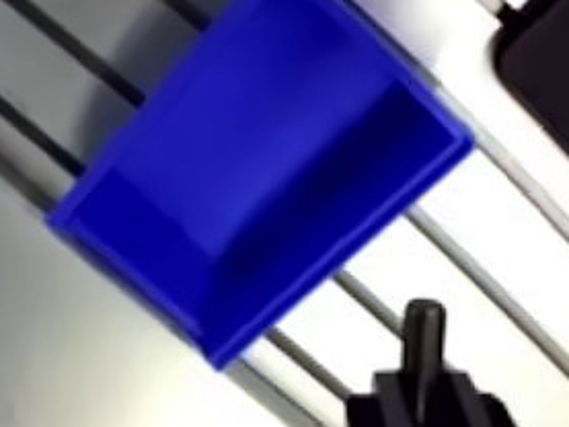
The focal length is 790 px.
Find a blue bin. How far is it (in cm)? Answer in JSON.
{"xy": [288, 142], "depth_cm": 36.7}
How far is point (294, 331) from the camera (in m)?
0.417
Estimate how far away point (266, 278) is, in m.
0.356
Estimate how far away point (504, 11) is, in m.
0.335
